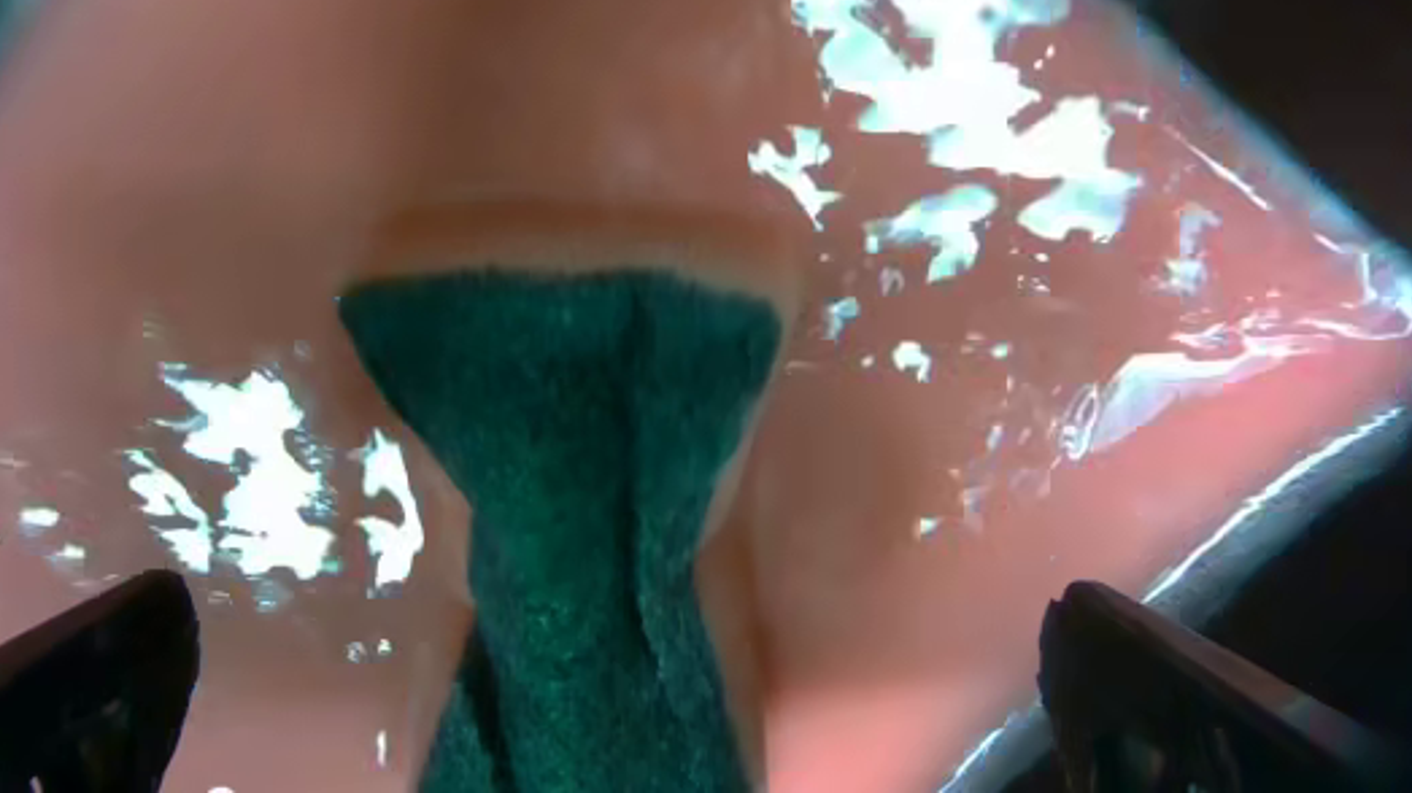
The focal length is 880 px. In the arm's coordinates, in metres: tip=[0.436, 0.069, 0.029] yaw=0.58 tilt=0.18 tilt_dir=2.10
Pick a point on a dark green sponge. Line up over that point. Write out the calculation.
Dark green sponge: at (573, 378)
Going straight down, the gripper lands at: (612, 545)
Gap right in the image: about -0.005 m
Gap up in the image: about 0.022 m
Image right, in the arm's axes = (cos(yaw), sin(yaw)) = (cos(0.58), sin(0.58)) = (0.836, 0.548)
Image up, in the arm's axes = (-sin(yaw), cos(yaw)) = (-0.548, 0.836)
Move = gap right * image right + gap up * image up = -0.005 * (0.836, 0.548) + 0.022 * (-0.548, 0.836) = (-0.016, 0.016) m
Goal = tip + move = (0.436, 0.069) + (-0.016, 0.016) = (0.420, 0.085) m
Distance to move = sqrt((-0.016)^2 + 0.016^2) = 0.023 m
Already lined up (within 0.02 m)? 0.023 >= 0.02, so no
